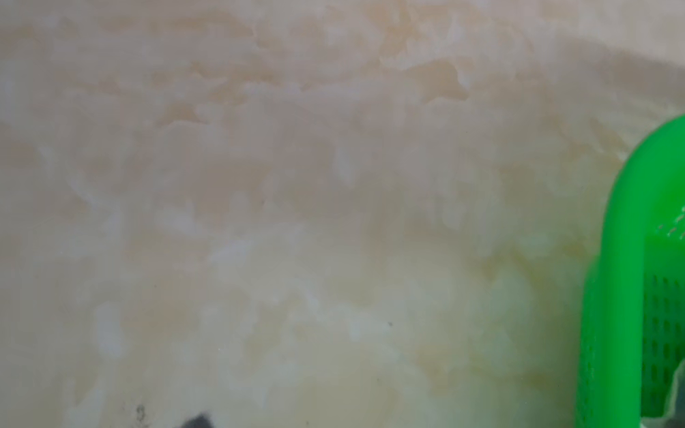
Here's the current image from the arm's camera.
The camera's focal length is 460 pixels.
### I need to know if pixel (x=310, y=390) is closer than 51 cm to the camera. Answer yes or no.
Yes.

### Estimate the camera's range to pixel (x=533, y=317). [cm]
23.7 cm.

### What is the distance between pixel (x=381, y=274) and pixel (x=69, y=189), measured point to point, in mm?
Just about 164 mm.

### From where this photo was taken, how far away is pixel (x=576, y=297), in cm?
About 23.9 cm.

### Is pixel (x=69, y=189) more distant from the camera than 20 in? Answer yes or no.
No.

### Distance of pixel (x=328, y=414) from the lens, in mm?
233 mm, roughly.

